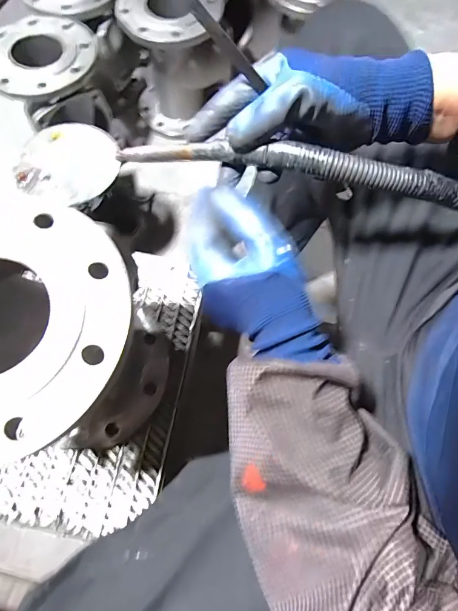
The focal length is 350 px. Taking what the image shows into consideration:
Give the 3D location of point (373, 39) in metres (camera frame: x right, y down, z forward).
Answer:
(0.169, -0.310, 0.409)

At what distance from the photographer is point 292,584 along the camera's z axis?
0.729 ft

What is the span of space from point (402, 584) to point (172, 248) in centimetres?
67.9

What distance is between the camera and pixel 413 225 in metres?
0.36

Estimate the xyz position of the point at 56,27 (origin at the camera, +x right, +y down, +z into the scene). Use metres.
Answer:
(-0.337, -0.541, 0.682)

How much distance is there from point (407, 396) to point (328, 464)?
11.1 cm

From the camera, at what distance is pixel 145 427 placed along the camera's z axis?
0.47m

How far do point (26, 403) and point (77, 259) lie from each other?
11.5 centimetres

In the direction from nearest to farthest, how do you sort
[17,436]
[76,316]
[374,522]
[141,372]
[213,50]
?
1. [374,522]
2. [17,436]
3. [76,316]
4. [141,372]
5. [213,50]

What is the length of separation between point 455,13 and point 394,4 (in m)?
0.21

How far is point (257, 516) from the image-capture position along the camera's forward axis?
9.84 inches

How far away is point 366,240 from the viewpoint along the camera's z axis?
1.237 feet

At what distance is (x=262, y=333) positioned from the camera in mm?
258

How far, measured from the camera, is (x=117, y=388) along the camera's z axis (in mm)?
461

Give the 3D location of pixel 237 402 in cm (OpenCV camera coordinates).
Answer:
(0.6, 7.3, 26.6)

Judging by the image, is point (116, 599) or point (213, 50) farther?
point (213, 50)

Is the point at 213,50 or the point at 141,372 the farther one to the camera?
the point at 213,50

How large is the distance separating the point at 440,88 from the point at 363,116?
61 millimetres

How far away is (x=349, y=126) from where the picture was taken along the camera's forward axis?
10.59 inches

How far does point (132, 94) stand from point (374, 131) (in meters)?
0.88

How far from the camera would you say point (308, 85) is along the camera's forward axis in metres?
0.24

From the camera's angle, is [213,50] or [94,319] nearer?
[94,319]

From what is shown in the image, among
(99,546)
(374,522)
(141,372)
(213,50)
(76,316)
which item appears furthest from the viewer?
(213,50)
